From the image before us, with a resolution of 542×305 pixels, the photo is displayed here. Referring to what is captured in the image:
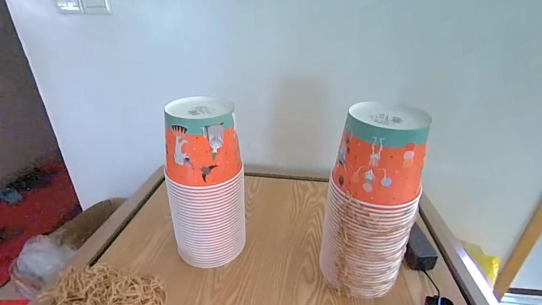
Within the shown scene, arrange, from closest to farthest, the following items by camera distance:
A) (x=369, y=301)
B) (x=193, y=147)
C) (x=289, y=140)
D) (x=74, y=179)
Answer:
(x=193, y=147) → (x=369, y=301) → (x=289, y=140) → (x=74, y=179)

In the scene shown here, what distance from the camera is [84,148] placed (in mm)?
1173

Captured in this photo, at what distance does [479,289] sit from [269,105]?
0.727 metres

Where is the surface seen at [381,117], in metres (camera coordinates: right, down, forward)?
(0.191, -0.061, 0.485)

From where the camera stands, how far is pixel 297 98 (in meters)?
0.896

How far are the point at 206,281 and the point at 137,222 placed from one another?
0.305 metres

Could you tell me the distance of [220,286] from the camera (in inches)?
23.52

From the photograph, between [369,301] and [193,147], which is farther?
[369,301]

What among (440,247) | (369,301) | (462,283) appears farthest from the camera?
(440,247)

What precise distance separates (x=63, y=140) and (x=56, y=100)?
162mm

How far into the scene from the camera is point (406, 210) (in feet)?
1.567

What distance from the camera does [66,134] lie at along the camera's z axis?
1.128 metres

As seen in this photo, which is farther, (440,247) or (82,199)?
(82,199)

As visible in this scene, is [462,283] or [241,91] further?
[241,91]

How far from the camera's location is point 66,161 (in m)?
1.151

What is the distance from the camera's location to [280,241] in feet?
2.411

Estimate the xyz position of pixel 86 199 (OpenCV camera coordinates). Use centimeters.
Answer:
(-80.3, 20.4, 121.9)

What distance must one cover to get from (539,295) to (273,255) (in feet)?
5.011

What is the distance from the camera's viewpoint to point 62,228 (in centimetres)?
107.8

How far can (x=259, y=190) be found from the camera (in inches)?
36.26

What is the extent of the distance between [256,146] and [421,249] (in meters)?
0.575

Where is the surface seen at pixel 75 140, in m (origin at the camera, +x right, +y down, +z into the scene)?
(-0.797, -0.049, 1.146)

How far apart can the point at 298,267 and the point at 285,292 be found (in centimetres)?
7.2
